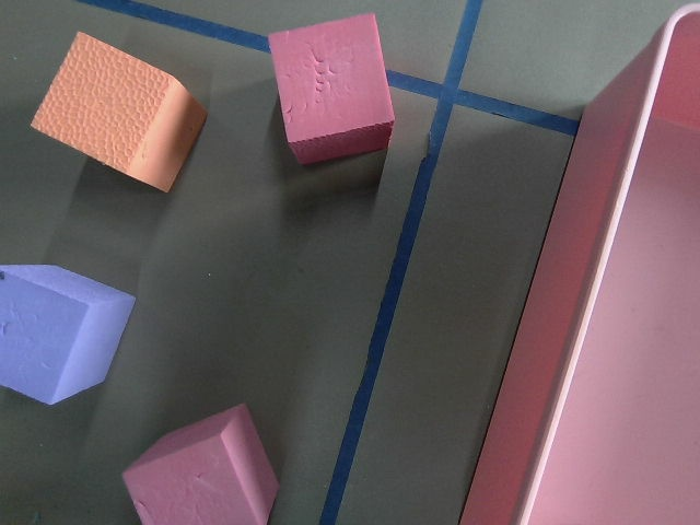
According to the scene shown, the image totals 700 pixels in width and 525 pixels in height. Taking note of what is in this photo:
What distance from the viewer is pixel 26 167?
338 millimetres

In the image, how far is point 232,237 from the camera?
13.15 inches

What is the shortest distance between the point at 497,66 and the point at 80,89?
0.829 feet

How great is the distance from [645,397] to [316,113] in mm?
273

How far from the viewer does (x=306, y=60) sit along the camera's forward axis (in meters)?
0.278

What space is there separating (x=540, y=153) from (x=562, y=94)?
4.1cm

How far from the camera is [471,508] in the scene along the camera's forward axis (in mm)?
312

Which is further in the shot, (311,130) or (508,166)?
(508,166)

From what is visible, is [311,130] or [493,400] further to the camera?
[493,400]

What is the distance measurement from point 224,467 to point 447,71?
0.911ft

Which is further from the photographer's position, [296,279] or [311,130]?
[296,279]

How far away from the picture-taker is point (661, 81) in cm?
29.0

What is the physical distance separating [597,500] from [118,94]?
38.0cm

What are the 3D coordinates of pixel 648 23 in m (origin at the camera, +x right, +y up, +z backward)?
(0.195, 0.156, -0.330)

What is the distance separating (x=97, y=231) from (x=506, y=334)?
0.278 metres

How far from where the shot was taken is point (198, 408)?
333 mm

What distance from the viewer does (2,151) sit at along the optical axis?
13.31 inches

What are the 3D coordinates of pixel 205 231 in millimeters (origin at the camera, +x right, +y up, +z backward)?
(-97, 20, -334)

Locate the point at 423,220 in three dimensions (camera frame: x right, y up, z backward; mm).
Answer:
(47, 27, -331)

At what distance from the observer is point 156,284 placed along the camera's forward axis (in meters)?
0.335

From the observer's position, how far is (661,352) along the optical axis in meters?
0.325
